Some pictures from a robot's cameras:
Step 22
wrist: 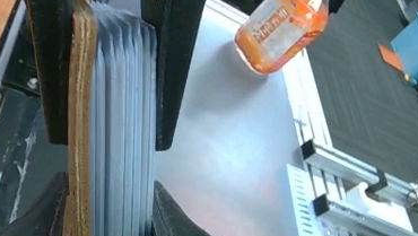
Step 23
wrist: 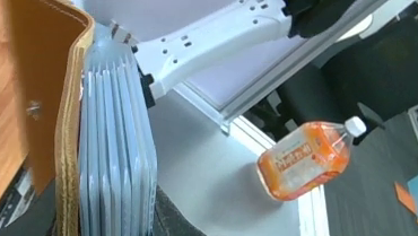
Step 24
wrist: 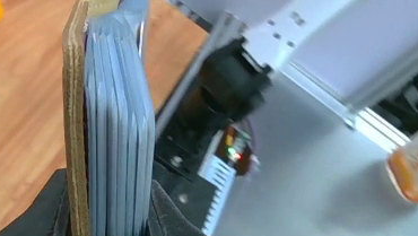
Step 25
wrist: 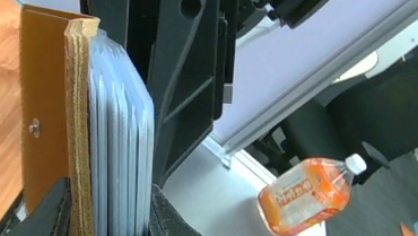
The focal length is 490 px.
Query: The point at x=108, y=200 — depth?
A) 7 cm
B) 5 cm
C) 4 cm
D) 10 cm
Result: D) 10 cm
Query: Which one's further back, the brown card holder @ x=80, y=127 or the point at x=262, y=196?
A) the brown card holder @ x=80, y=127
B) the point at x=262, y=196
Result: B) the point at x=262, y=196
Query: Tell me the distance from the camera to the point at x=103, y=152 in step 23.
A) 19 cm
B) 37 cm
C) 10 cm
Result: C) 10 cm
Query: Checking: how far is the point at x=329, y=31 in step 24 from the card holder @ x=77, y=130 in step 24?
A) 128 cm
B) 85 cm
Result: B) 85 cm
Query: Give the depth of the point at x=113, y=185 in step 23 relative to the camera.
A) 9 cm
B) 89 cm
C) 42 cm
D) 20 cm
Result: A) 9 cm
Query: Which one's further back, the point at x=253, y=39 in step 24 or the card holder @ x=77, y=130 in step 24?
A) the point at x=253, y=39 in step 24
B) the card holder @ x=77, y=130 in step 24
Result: A) the point at x=253, y=39 in step 24
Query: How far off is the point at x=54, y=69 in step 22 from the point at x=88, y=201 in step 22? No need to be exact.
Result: 3 cm
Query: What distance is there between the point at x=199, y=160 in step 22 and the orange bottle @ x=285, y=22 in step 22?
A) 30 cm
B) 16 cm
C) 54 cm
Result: A) 30 cm
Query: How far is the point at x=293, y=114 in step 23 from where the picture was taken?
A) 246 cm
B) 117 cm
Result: A) 246 cm
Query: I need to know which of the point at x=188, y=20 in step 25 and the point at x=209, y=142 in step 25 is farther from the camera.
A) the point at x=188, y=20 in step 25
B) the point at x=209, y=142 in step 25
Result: B) the point at x=209, y=142 in step 25
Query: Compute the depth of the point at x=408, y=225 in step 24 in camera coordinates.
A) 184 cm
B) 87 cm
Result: B) 87 cm
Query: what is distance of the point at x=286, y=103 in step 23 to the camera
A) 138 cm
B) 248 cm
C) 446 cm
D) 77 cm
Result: B) 248 cm
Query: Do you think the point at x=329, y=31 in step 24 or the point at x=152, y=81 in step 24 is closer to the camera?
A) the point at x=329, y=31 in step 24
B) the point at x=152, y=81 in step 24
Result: B) the point at x=152, y=81 in step 24
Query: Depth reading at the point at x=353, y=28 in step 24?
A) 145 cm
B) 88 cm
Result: B) 88 cm
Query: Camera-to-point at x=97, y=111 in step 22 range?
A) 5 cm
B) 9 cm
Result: B) 9 cm
